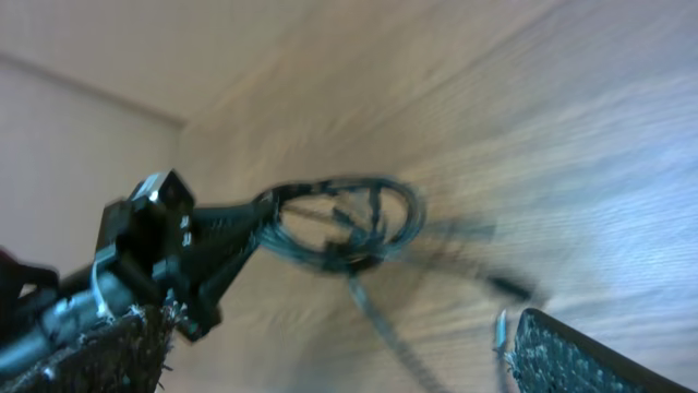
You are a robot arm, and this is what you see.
estimated 3D distance, the surface at (589, 165) to the surface at (22, 333): 0.43 m
distance camera to the surface at (565, 167): 0.31 m
distance between the surface at (99, 140) and the surface at (278, 83): 0.55 m
distance camera to the surface at (22, 333): 0.21 m
Euclidean the surface at (653, 264)–the surface at (565, 167): 0.10 m
the surface at (145, 74) depth (from camera): 0.86 m
